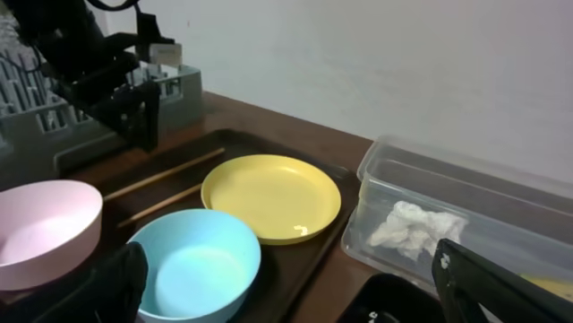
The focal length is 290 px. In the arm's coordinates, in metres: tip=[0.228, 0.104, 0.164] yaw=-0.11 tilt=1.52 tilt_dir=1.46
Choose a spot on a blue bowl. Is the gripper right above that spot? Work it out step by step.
Blue bowl: pixel (193, 260)
Where the gripper would land: below the picture
Gap right in the picture: about -0.083 m
Gap up in the picture: about 0.147 m
Picture right, in the arm's axes = (cos(yaw), sin(yaw)) = (cos(-0.11), sin(-0.11)) = (0.994, -0.110)
Picture up, in the arm's axes = (-sin(yaw), cos(yaw)) = (0.110, 0.994)
Move = gap right * picture right + gap up * picture up = -0.083 * (0.994, -0.110) + 0.147 * (0.110, 0.994) = (-0.066, 0.155) m
Goal = tip + move = (0.228, 0.104) + (-0.066, 0.155) = (0.162, 0.259) m
Distance to move = sqrt((-0.066)^2 + 0.155^2) = 0.168 m
Lined up (within 0.02 m)? 0.168 >= 0.02, so no
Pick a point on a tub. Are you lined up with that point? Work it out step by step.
Tub: pixel (466, 179)
Where the gripper would land: below the picture
Gap right in the picture: about 0.225 m
Gap up in the picture: about 0.233 m
Picture right, in the arm's axes = (cos(yaw), sin(yaw)) = (cos(-0.11), sin(-0.11)) = (0.994, -0.110)
Picture up, in the arm's axes = (-sin(yaw), cos(yaw)) = (0.110, 0.994)
Move = gap right * picture right + gap up * picture up = 0.225 * (0.994, -0.110) + 0.233 * (0.110, 0.994) = (0.249, 0.207) m
Goal = tip + move = (0.228, 0.104) + (0.249, 0.207) = (0.477, 0.311) m
Distance to move = sqrt(0.249^2 + 0.207^2) = 0.324 m
Lined up (within 0.02 m)? 0.324 >= 0.02, so no
